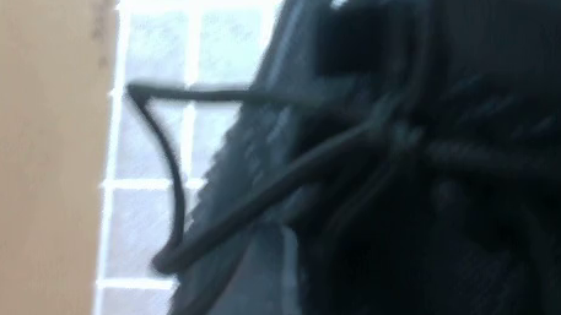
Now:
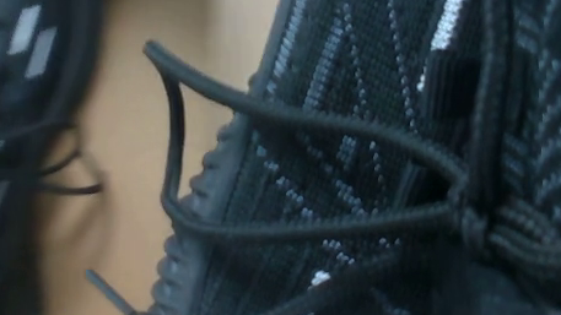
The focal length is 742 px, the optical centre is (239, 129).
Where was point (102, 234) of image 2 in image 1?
out of view
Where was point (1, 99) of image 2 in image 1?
out of view
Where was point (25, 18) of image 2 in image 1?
out of view
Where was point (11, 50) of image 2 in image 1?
out of view
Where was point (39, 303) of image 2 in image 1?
out of view
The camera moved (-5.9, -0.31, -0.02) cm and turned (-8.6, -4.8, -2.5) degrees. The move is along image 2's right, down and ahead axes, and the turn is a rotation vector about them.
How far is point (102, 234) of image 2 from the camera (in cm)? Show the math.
Match in image 1: out of view, so can't triangulate
Estimated depth ≈ 38.9 cm
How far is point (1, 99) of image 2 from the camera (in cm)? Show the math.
Match in image 1: out of view, so can't triangulate
Estimated depth ≈ 34.0 cm
